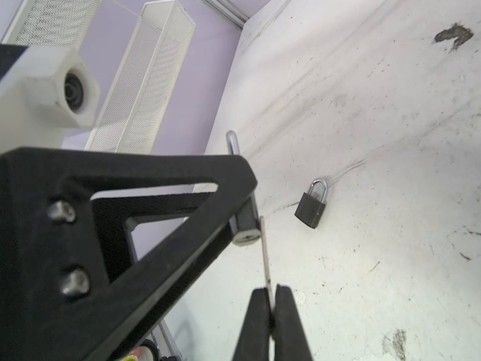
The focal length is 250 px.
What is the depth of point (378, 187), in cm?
23.5
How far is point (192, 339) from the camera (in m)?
0.399
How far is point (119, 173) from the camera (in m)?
0.087
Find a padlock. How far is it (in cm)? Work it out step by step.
Pixel: (309, 211)
Opposite edges: (304, 223), (323, 178)
Size in the image = √((323 − 304)² + (223 − 178)²) = 49 px
Actual size ≈ 5.2 cm
Depth = focal length × actual size / size in the image = 250 × 5.2 / 49 = 26.5 cm
